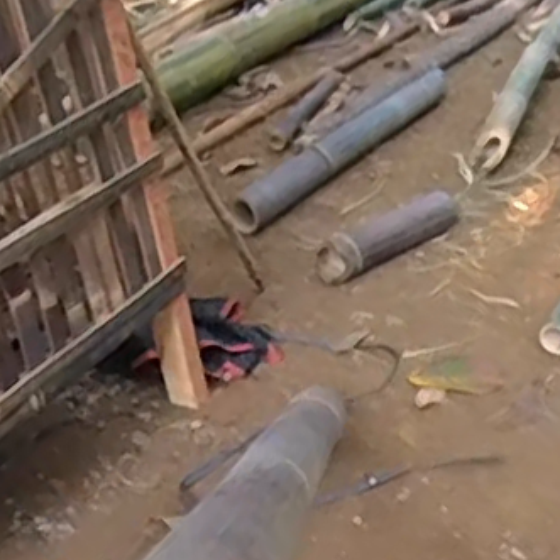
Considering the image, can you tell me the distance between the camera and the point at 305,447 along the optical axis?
1.003m

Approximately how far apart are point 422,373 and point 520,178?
797mm

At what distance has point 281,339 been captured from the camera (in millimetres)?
1663

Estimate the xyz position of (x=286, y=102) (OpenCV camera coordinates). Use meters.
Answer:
(0.023, -0.509, 2.837)

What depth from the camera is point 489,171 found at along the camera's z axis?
2.196m

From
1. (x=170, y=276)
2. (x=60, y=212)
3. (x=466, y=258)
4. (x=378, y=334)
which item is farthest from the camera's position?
(x=466, y=258)

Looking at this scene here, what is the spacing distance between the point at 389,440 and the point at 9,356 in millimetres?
534

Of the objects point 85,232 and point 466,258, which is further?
point 466,258

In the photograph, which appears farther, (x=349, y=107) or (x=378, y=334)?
(x=349, y=107)

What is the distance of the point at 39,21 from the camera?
1.139 meters

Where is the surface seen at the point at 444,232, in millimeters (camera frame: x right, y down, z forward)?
(332, -95, 1952)

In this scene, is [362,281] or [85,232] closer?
[85,232]

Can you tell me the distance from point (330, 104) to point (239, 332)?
1246 millimetres

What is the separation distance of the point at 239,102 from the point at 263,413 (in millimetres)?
1513

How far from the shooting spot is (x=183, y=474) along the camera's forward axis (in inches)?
53.34

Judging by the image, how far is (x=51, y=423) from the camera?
153.6cm

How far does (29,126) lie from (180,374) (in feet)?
1.582

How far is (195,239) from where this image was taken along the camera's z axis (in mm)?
2133

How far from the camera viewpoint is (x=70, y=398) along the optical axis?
1.576m

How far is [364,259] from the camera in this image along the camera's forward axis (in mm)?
1820

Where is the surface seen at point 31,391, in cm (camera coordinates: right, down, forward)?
(-29.6, 13.5, 119.9)

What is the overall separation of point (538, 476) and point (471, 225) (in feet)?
2.585

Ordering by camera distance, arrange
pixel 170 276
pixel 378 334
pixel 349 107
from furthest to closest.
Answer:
1. pixel 349 107
2. pixel 378 334
3. pixel 170 276
